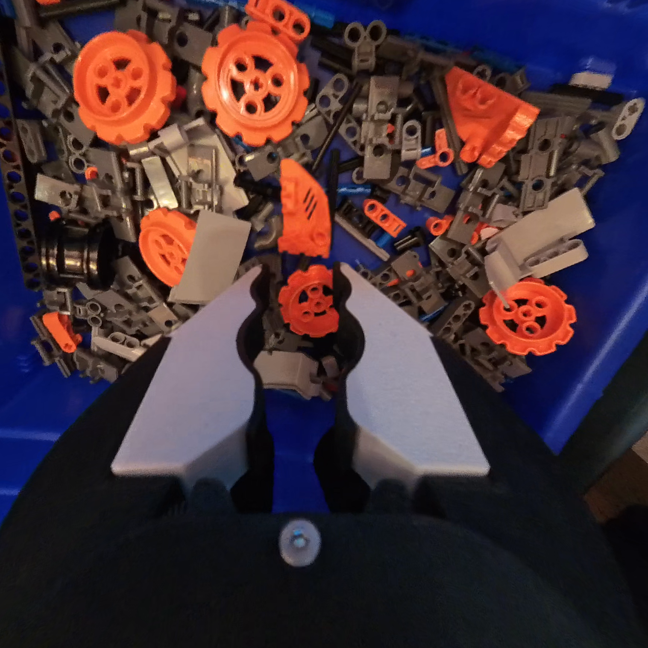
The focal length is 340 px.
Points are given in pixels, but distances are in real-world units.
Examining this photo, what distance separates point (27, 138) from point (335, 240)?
0.14m

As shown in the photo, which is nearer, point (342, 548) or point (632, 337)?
point (342, 548)

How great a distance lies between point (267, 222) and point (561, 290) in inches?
5.80

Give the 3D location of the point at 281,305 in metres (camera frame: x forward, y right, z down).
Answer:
(0.170, -0.022, -0.010)

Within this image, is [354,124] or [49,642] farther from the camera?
[354,124]

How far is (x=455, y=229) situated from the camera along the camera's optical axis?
0.16 m

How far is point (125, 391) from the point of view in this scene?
76 millimetres

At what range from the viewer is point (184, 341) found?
0.298 ft

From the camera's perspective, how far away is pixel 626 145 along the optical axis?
15.6 centimetres

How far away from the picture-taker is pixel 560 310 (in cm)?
17.0

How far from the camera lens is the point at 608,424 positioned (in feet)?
0.77

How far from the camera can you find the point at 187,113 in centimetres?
13.3

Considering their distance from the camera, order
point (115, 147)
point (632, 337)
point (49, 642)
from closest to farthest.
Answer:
point (49, 642) → point (115, 147) → point (632, 337)

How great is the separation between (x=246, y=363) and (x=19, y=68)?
14.7cm

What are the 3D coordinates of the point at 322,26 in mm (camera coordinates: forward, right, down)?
(124, -1, -113)

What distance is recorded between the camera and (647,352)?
0.675 ft

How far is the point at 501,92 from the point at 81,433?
173mm

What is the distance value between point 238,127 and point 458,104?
9.1 centimetres

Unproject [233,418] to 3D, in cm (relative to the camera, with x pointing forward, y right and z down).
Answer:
(7.2, -1.9, 1.9)

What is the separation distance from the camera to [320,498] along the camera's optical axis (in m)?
0.17

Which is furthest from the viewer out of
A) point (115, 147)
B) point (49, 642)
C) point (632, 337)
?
point (632, 337)

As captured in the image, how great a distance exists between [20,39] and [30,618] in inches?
7.04
